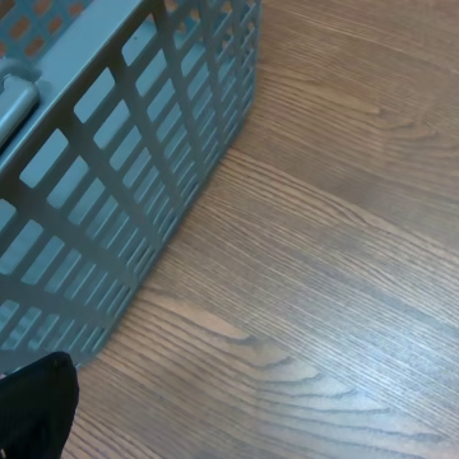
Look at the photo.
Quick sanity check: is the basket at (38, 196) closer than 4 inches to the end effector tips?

no

